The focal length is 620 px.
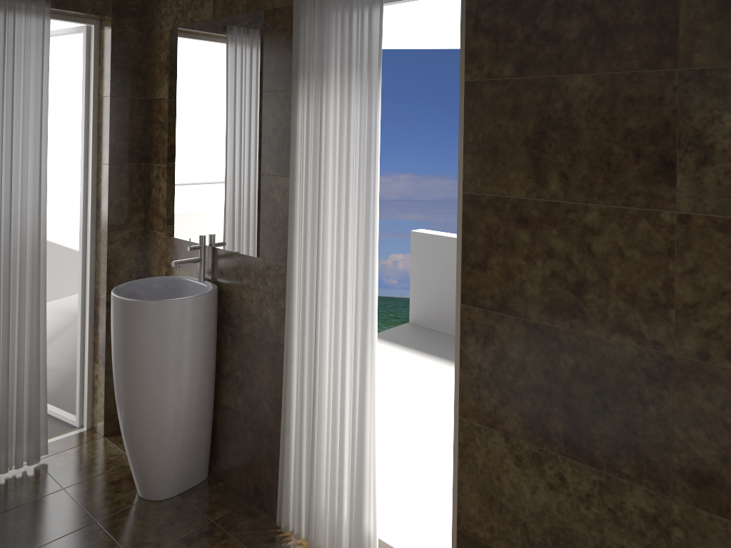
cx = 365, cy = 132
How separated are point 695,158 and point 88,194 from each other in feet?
9.64

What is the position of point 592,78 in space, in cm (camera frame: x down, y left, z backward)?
(-15, -62, -169)

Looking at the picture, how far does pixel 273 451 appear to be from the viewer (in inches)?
102

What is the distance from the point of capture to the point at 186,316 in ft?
8.56

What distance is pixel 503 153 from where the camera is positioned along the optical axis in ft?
6.15

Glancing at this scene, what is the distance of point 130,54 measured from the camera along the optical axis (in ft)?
10.9

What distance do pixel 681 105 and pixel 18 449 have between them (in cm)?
316

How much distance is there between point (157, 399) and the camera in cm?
258

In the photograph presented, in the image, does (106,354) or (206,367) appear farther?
(106,354)

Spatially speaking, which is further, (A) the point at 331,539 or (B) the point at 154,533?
(B) the point at 154,533

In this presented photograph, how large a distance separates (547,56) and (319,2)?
0.98 metres

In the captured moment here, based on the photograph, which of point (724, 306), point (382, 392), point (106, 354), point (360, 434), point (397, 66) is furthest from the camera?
point (397, 66)

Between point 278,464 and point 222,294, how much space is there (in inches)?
29.8

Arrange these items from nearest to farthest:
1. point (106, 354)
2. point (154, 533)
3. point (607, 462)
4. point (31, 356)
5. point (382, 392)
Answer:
point (607, 462) → point (154, 533) → point (31, 356) → point (106, 354) → point (382, 392)

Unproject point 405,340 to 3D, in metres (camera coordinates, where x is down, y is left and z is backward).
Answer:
(1.66, -0.32, -4.92)

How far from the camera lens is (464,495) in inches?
76.8

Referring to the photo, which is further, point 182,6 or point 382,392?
point 382,392

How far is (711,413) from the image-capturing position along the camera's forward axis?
1.48m

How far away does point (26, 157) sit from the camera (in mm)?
2897

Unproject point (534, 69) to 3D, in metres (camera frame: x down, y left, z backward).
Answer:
(-0.18, -0.49, -1.81)

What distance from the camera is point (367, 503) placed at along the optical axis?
2198 millimetres

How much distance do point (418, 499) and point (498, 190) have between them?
1.73 meters

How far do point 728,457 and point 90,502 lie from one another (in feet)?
8.24
